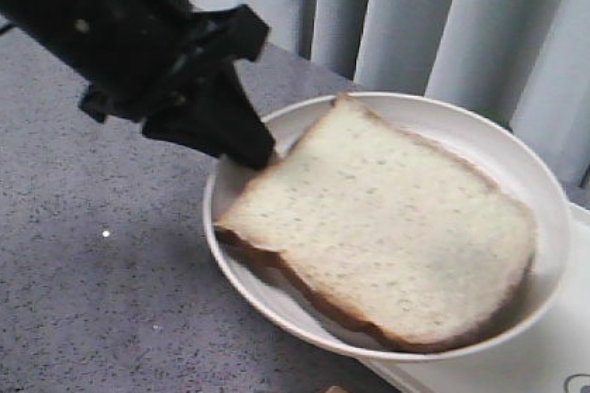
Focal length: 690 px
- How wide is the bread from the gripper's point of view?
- Somewhere near 148 mm.
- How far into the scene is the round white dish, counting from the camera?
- Estimated at 411 mm.
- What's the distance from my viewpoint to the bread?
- Roughly 362 mm from the viewpoint.
